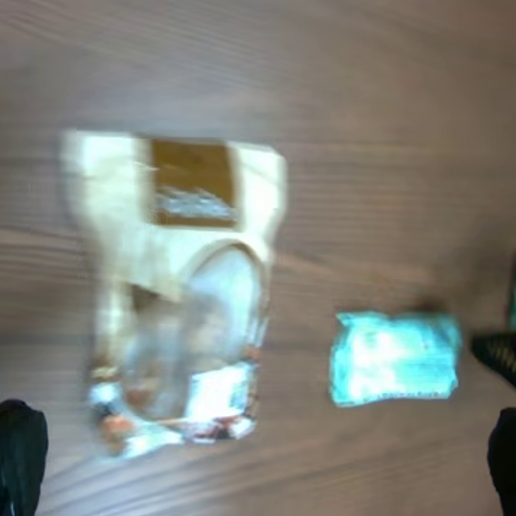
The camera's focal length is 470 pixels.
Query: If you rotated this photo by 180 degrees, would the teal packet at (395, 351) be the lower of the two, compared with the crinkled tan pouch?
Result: no
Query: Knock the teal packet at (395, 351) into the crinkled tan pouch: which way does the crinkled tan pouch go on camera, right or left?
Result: left
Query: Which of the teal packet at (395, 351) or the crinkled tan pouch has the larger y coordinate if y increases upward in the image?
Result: the crinkled tan pouch
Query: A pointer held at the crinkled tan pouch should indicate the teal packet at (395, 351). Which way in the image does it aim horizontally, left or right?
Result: right
